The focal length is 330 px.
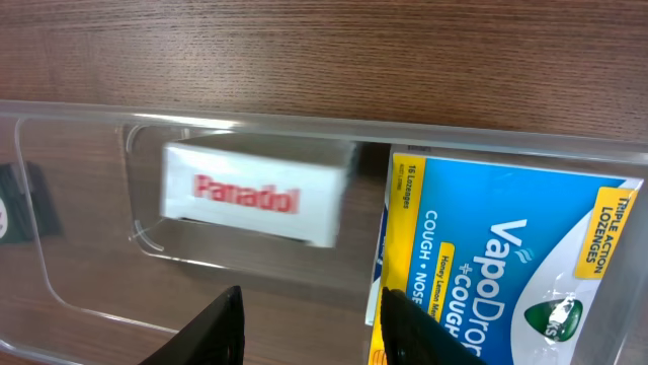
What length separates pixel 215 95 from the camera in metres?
0.218

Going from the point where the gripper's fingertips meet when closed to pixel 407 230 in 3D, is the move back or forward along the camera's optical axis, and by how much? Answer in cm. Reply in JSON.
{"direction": "forward", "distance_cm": 3.6}

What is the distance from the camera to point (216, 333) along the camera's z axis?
0.068m

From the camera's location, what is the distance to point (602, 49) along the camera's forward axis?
168 millimetres

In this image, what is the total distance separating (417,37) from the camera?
0.606ft

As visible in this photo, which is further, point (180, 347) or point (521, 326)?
point (521, 326)

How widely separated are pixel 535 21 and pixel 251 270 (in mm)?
236

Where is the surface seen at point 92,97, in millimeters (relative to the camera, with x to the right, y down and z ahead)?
(-167, -61, 238)

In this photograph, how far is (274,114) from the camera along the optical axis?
8.37 inches

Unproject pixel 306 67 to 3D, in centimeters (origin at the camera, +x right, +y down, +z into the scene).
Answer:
(-0.9, -7.0, 20.1)

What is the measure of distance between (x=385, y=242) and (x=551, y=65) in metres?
0.137

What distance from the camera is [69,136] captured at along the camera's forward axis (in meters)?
0.251

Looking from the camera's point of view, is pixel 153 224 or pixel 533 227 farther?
pixel 153 224

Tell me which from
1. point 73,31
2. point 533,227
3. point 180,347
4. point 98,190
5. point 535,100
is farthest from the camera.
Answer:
point 98,190

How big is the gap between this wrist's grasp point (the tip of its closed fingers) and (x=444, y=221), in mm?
60

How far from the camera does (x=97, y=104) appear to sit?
0.782 ft

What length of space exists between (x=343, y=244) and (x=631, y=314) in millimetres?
179

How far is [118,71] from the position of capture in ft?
0.748

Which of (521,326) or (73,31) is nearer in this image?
(521,326)

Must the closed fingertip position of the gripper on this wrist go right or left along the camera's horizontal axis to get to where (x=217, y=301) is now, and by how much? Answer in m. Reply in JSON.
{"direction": "left", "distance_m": 0.025}

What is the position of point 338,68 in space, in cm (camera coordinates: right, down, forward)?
(1.1, -6.8, 19.8)

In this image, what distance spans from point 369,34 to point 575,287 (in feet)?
0.514

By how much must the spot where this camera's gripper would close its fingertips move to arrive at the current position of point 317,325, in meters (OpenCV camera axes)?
(-0.003, 0.074, 0.153)

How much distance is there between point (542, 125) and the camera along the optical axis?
7.20 inches

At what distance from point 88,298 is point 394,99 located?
12.16 inches

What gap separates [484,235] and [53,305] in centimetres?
37.0

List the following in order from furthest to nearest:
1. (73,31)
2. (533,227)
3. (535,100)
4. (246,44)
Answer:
1. (73,31)
2. (246,44)
3. (535,100)
4. (533,227)
